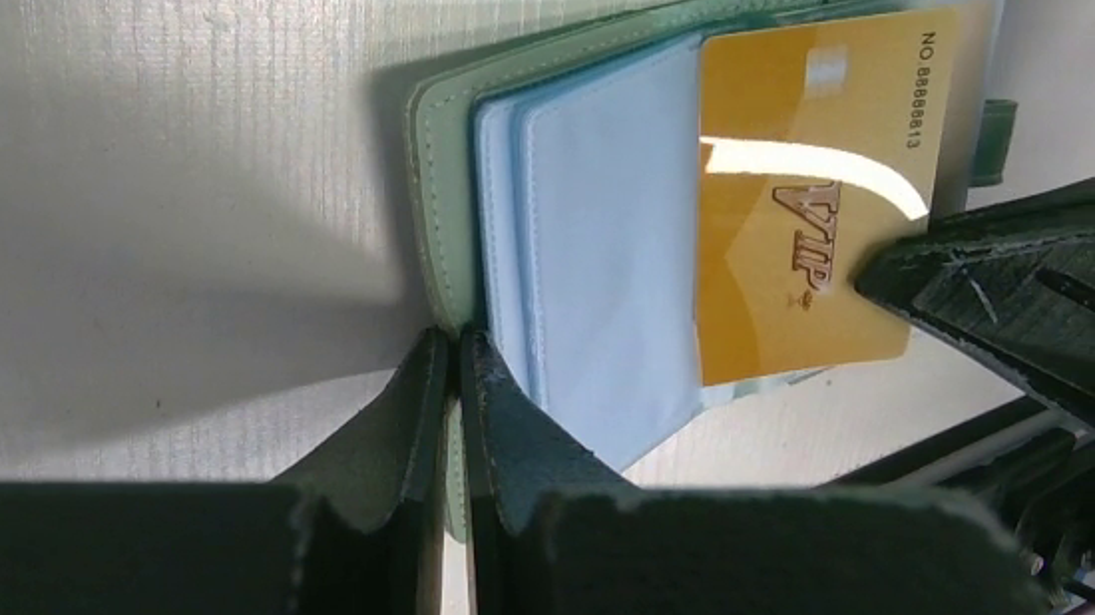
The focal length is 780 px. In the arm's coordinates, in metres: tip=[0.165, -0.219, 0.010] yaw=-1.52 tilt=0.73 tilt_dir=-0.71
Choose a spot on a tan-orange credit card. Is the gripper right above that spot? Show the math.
Tan-orange credit card: pixel (823, 114)
Spot straight below the gripper: (423, 338)
Error right in the picture ≈ 0.088 m
Error up in the picture ≈ 0.039 m
Picture right, in the arm's axes = (cos(yaw), sin(yaw)) = (cos(-1.52), sin(-1.52)) = (0.051, -0.999)
Picture up, in the arm's axes = (-sin(yaw), cos(yaw)) = (0.999, 0.051)
Move = error right × picture right + error up × picture up = 0.088 × (0.051, -0.999) + 0.039 × (0.999, 0.051) = (0.043, -0.086) m
Goal = tip + move = (0.165, -0.219) + (0.043, -0.086) = (0.208, -0.305) m
Length of the move = √(0.043² + (-0.086)²) = 0.096 m
Lined up (within 0.02 m)? 0.096 ≥ 0.02, so no
